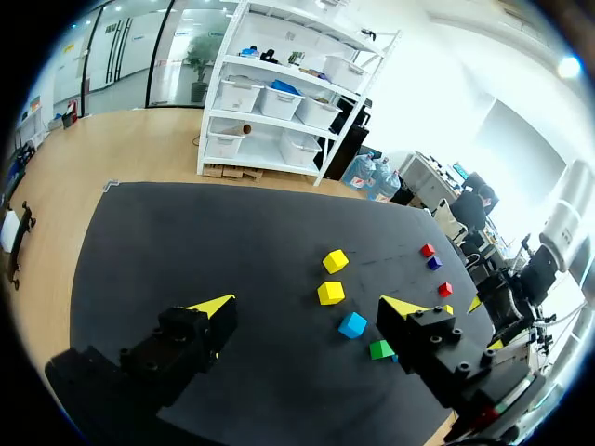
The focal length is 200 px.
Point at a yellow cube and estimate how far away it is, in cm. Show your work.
Pixel: (331, 295)
Edges: (319, 295), (343, 290)
Size in the image = sqrt((343 - 319)^2 + (295 - 290)^2) = 25 px
Physical size ≈ 3.9 cm
Depth = focal length * physical size / size in the image = 200 * 3.9 / 25 = 31.2 cm
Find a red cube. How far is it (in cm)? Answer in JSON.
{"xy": [444, 290], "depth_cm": 43.5}
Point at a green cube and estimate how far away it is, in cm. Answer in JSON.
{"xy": [381, 350], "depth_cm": 25.1}
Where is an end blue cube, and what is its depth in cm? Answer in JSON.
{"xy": [434, 264], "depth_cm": 49.7}
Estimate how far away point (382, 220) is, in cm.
56.4
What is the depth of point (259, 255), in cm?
32.1
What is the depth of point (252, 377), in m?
0.19
